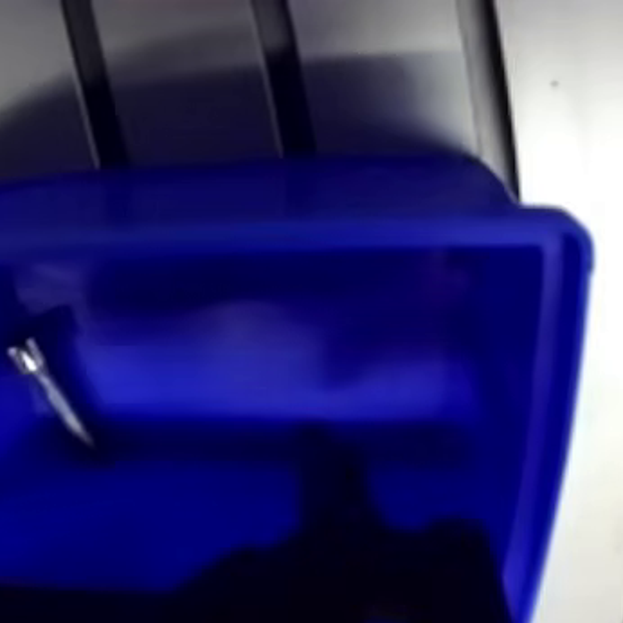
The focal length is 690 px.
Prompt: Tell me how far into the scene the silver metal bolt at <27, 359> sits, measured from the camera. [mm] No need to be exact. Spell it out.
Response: one hundred ninety-eight millimetres

